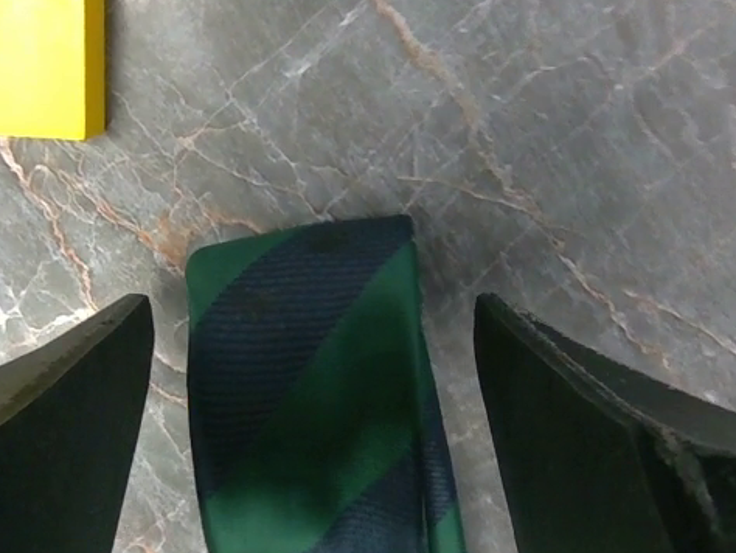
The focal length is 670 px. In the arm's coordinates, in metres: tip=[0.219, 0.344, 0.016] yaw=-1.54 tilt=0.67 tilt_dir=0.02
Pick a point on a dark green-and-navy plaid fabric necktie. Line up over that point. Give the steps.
Dark green-and-navy plaid fabric necktie: at (325, 483)
Where the gripper would land: (312, 305)
Gap right in the picture ≈ 0.002 m
Gap up in the picture ≈ -0.019 m
Picture right, in the arm's axes = (cos(yaw), sin(yaw)) = (cos(-1.54), sin(-1.54)) = (0.031, -1.000)
Picture up, in the arm's axes = (-sin(yaw), cos(yaw)) = (1.000, 0.031)
Move = gap right × picture right + gap up × picture up = 0.002 × (0.031, -1.000) + (-0.019) × (1.000, 0.031) = (-0.019, -0.003) m
Target = tip + move = (0.219, 0.344) + (-0.019, -0.003) = (0.200, 0.341) m
Length of the move = √((-0.019)² + (-0.003)²) = 0.019 m
Already lined up (within 0.02 m)? 0.019 < 0.02, so yes
